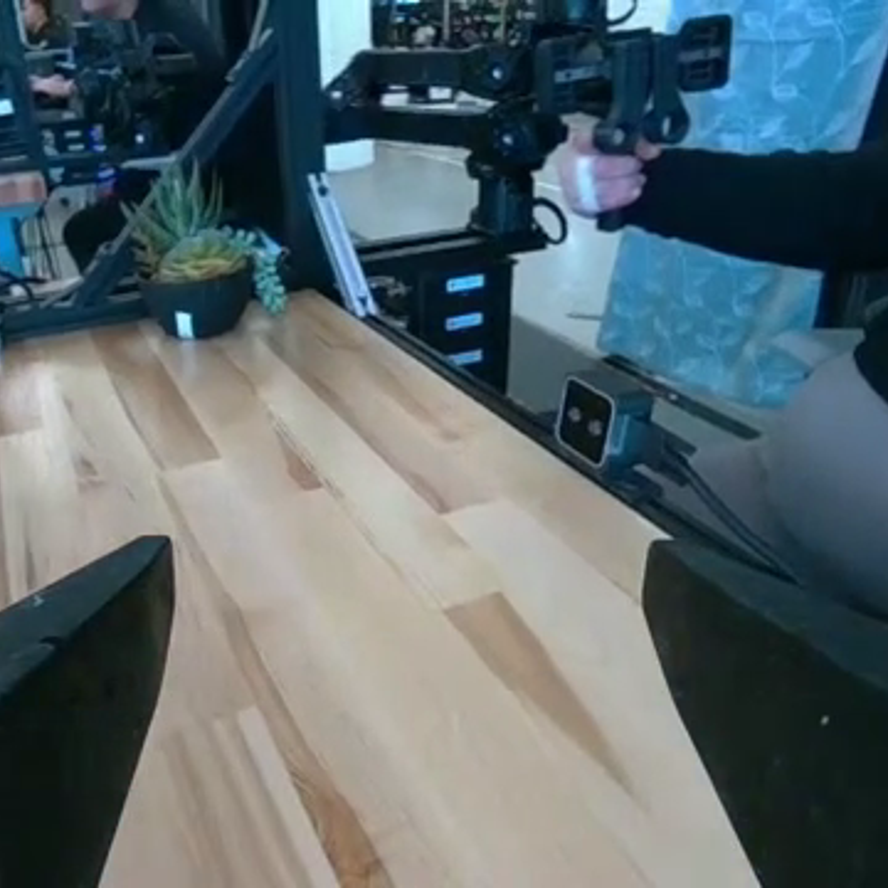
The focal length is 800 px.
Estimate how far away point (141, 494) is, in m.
0.476
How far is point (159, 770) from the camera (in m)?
0.297
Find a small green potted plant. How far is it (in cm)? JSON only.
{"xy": [205, 262], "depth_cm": 68.2}
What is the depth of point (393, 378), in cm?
61.0
